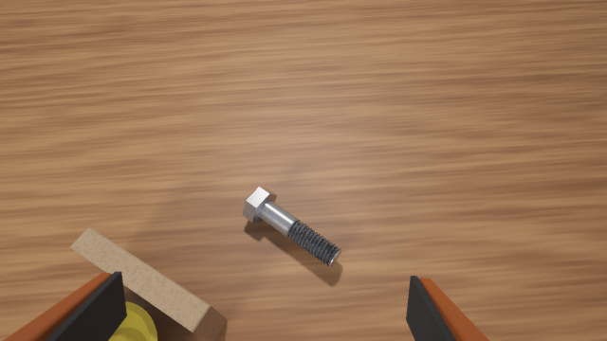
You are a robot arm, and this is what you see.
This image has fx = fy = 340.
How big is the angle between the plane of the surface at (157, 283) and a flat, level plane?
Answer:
0°
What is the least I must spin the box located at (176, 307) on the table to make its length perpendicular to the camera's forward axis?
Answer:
30°
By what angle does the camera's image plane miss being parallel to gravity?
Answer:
57°
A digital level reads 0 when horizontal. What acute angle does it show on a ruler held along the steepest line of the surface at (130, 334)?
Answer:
0°
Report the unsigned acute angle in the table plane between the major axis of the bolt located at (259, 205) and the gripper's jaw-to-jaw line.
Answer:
37°
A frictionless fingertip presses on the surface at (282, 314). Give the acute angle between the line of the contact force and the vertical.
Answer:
0°
